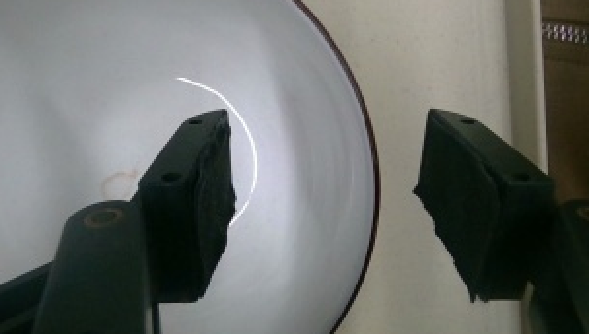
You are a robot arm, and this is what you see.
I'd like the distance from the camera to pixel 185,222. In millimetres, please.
~77 millimetres
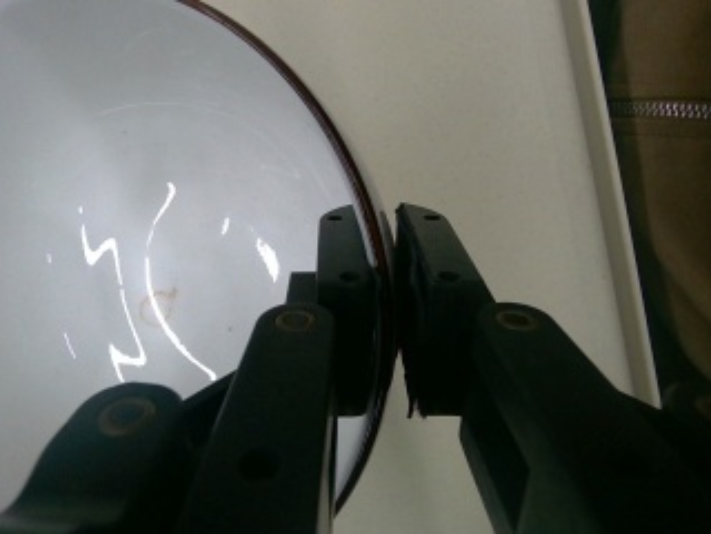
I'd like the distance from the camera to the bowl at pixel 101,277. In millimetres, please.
~166 millimetres
